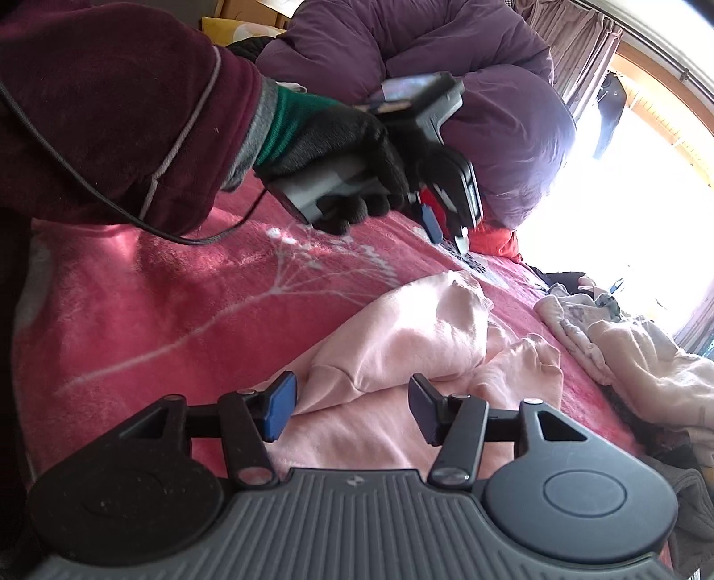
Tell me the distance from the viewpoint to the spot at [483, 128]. 22.0 inches
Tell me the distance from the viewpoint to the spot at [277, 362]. 7.5 inches
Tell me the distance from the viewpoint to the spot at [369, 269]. 13.6 inches
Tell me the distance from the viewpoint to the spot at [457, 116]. 22.9 inches
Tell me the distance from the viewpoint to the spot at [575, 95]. 58.9 inches
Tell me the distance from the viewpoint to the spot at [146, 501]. 1.7 inches
